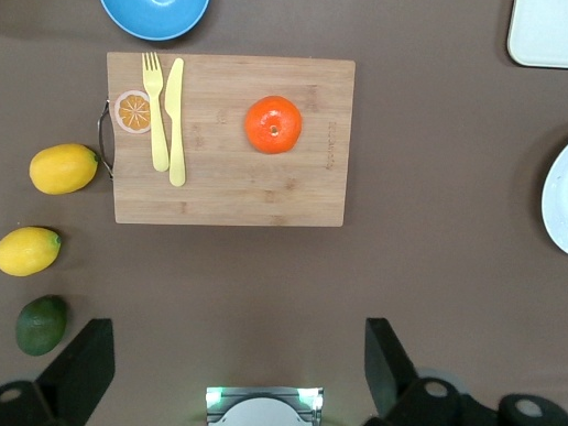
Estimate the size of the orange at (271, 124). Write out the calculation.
Actual size ≈ 7.3 cm
Endpoints: (244, 124), (302, 124)
Size in the image = 302 - 244 = 58 px
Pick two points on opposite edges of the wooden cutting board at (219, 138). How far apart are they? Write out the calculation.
Actual size ≈ 32.3 cm
Endpoints: (114, 137), (349, 141)
Size in the image = sqrt((349 - 114)^2 + (141 - 137)^2) = 235 px
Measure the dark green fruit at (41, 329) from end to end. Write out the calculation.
Actual size ≈ 7.7 cm
Endpoints: (41, 297), (41, 353)
Size in the image = 353 - 297 = 56 px
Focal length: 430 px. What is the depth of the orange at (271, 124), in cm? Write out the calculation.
Depth = focal length * actual size / size in the image = 430 * 7.3 / 58 = 54.1 cm
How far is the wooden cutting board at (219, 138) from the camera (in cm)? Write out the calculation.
Depth = focal length * actual size / size in the image = 430 * 32.3 / 235 = 59.1 cm
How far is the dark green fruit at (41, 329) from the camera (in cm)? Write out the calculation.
Depth = focal length * actual size / size in the image = 430 * 7.7 / 56 = 59.1 cm
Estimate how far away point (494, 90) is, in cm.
60.8
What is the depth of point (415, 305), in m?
0.68
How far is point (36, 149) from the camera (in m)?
0.59
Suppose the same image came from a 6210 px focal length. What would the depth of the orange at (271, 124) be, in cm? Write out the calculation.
Depth = focal length * actual size / size in the image = 6210 * 7.3 / 58 = 781.6 cm
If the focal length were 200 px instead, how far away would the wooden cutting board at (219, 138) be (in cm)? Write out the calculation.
Depth = focal length * actual size / size in the image = 200 * 32.3 / 235 = 27.5 cm
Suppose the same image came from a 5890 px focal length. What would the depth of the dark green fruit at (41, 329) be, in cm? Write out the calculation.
Depth = focal length * actual size / size in the image = 5890 * 7.7 / 56 = 809.9 cm
